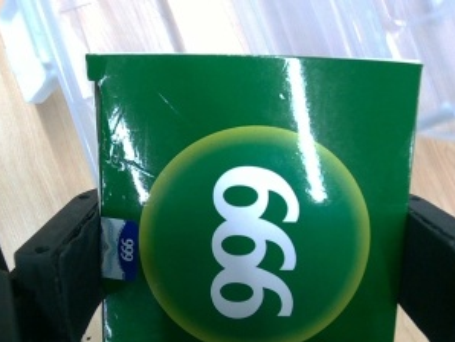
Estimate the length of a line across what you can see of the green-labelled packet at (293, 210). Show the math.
Actual size: about 7.4 cm
Edge pixels: (101, 210), (406, 210)
Size in the image = 406 - 101 = 305 px
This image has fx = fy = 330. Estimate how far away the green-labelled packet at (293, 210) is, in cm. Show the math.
Distance = focal length * actual size / size in the image = 330 * 7.4 / 305 = 8.0 cm
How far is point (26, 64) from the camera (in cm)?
23.1
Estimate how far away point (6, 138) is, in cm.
28.7
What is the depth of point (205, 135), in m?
0.077
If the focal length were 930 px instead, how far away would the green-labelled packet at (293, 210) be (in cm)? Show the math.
Distance = focal length * actual size / size in the image = 930 * 7.4 / 305 = 22.6 cm
